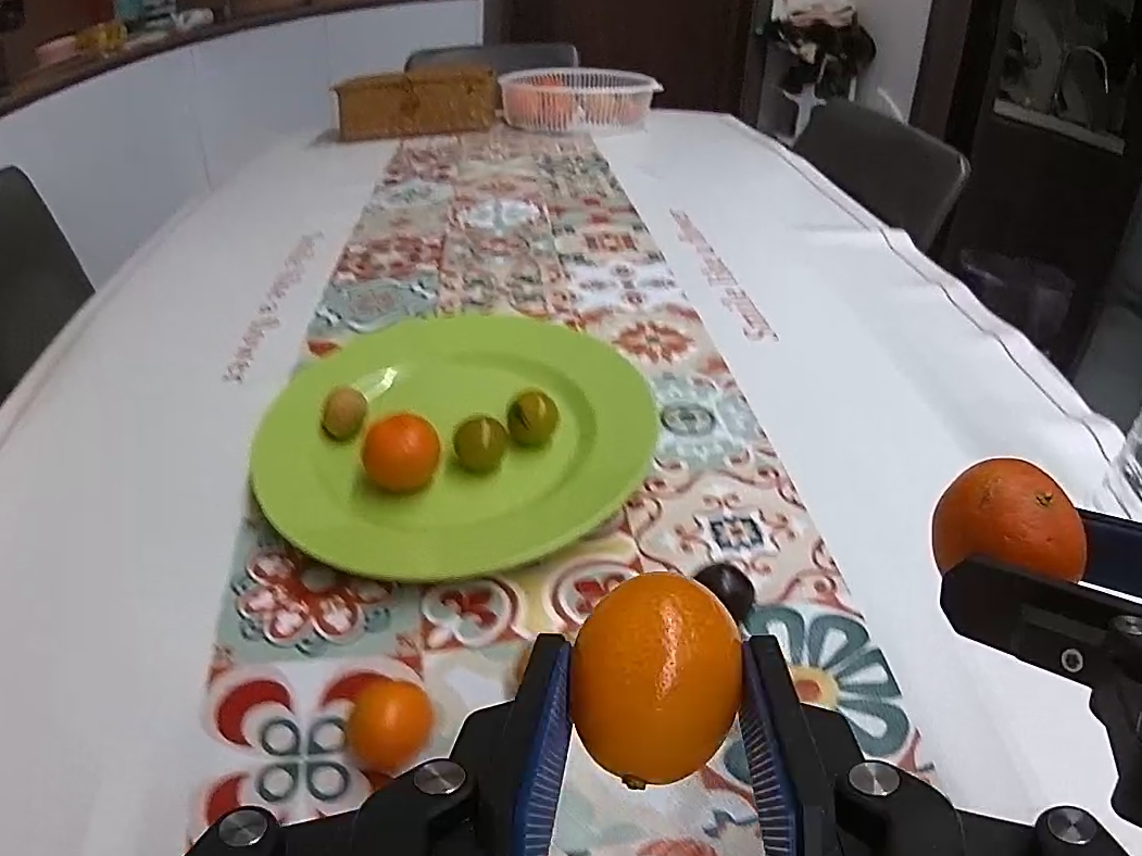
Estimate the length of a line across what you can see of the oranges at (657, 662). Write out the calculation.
Physical span ≈ 3.9 cm
Endpoints: (645, 788), (667, 570)
Apparent span = sqrt((667 - 645)^2 + (788 - 570)^2) = 219 px
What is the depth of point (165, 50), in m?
1.130
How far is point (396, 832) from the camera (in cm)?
6.5
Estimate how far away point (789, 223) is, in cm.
67.7
